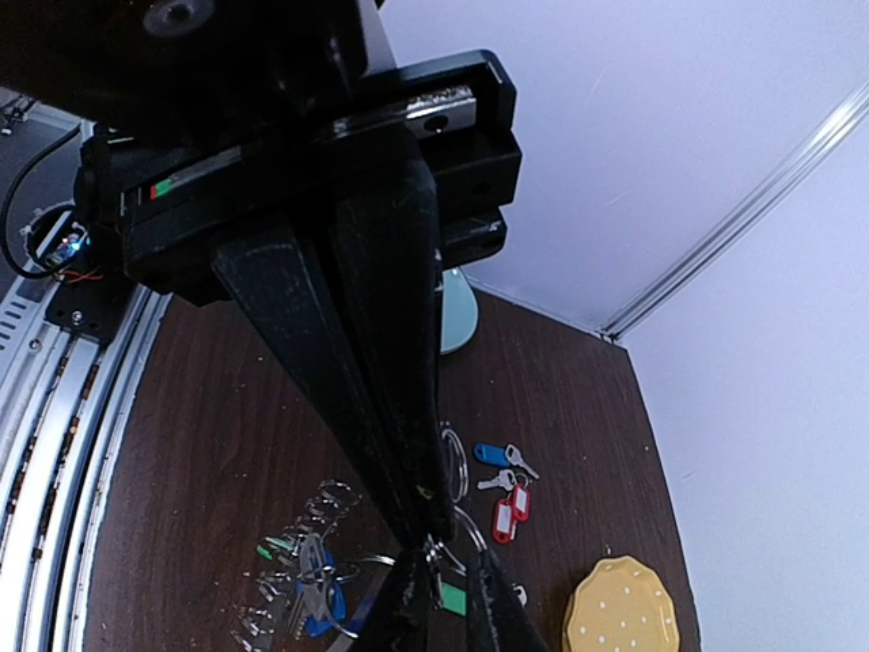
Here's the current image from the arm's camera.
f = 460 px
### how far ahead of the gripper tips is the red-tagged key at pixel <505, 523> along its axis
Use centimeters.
25.7 centimeters

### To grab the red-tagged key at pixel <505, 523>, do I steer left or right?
right

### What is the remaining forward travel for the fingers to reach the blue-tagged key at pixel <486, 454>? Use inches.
12.6 inches

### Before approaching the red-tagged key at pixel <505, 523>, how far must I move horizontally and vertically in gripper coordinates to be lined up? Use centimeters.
right: 6.5 centimeters / down: 27.4 centimeters

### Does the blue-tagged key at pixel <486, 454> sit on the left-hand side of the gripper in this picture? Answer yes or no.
no

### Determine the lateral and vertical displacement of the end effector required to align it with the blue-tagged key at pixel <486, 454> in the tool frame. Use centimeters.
right: 4.8 centimeters / down: 23.2 centimeters

